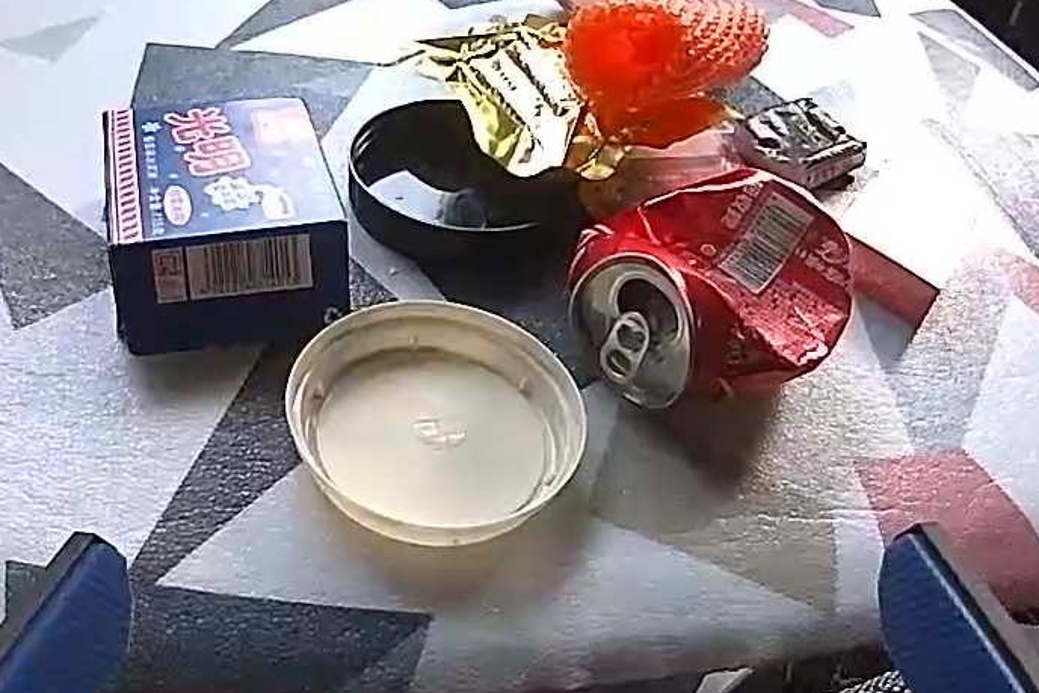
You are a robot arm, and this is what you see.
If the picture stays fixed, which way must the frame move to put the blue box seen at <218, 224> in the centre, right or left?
left
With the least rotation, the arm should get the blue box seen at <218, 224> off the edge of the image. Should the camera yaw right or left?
right
